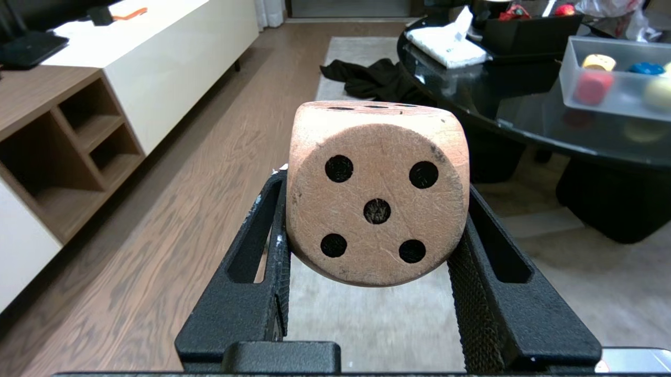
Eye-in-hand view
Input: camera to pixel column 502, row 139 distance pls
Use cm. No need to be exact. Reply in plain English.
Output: 95 cm or so.
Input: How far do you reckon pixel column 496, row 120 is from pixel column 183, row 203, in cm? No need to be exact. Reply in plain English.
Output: Best guess: 91 cm.
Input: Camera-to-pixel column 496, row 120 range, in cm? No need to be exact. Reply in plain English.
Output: 60 cm from the camera.
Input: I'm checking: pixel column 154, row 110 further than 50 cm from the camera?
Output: yes
